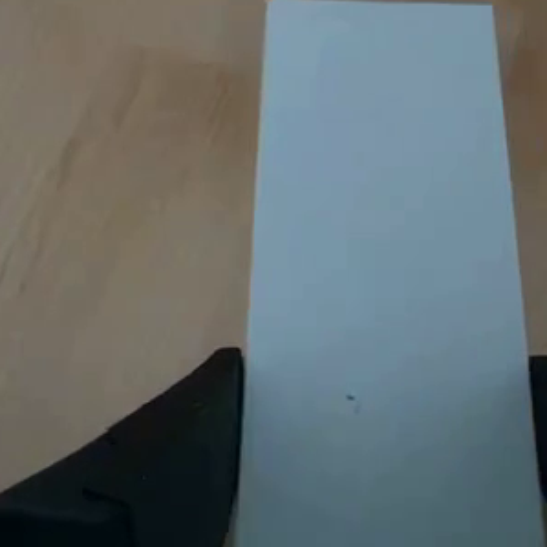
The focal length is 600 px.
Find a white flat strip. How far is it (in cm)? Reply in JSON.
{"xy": [383, 260], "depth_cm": 10.8}
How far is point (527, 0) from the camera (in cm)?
13.6
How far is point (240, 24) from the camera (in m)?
0.131
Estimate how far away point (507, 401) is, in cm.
10.1
